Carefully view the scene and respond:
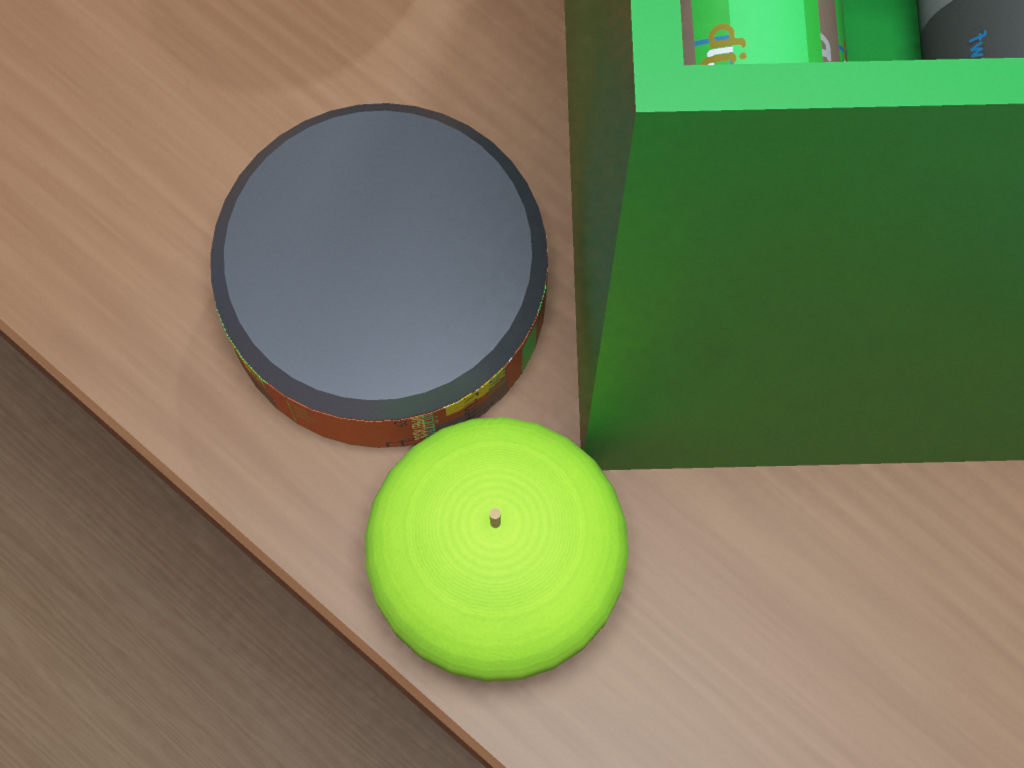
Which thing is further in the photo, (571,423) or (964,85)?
(571,423)

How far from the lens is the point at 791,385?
404 mm

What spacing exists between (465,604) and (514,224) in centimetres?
10.1

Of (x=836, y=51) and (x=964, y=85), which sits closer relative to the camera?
(x=964, y=85)

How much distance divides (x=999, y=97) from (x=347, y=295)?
0.219 meters

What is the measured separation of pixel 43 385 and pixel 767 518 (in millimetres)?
729

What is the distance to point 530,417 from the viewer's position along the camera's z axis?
480 millimetres

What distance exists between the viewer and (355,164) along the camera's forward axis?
46.3cm

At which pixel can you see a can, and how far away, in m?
[381,273], 0.455 m

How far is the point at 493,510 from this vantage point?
1.323 ft

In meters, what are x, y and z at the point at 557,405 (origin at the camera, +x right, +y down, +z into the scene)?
(0.012, 0.006, 0.481)

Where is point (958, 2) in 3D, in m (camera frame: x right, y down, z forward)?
(0.112, -0.096, 0.458)

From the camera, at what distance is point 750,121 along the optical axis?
269mm

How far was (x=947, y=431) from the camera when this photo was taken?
446mm

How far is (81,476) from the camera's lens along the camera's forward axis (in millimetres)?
1095

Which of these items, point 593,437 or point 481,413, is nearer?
point 593,437

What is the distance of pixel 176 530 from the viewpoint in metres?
1.085

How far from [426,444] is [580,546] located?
1.78 inches
